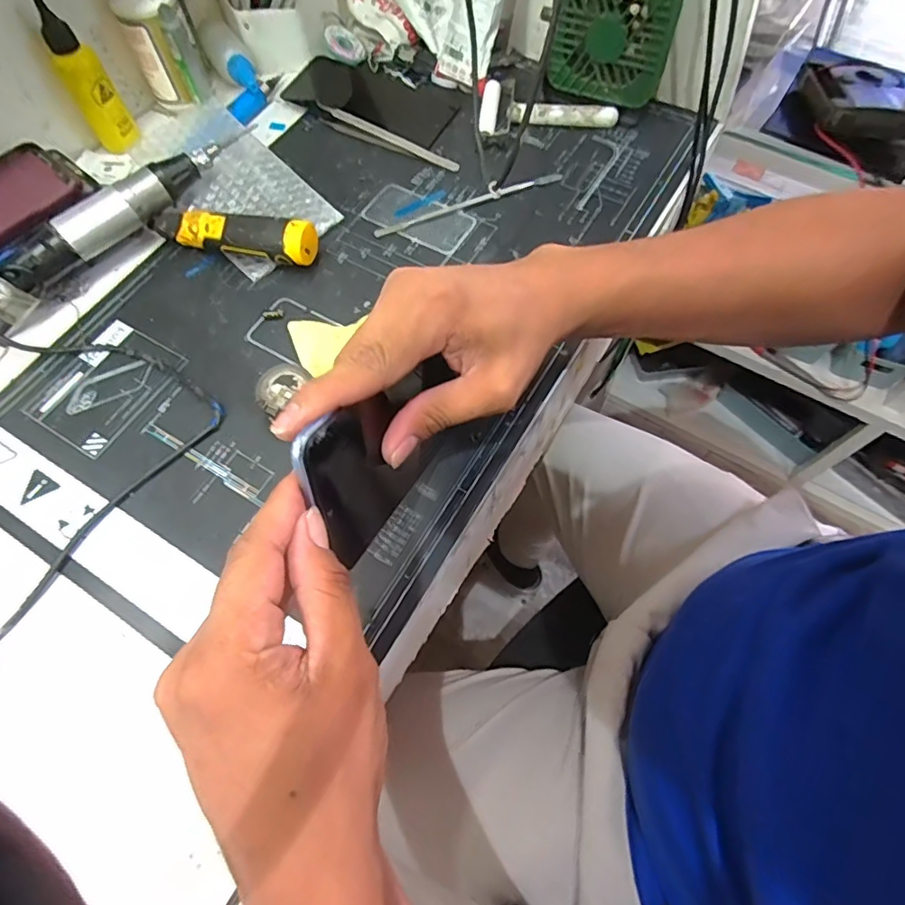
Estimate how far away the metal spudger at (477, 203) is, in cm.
45.4
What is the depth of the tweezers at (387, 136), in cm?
48.3
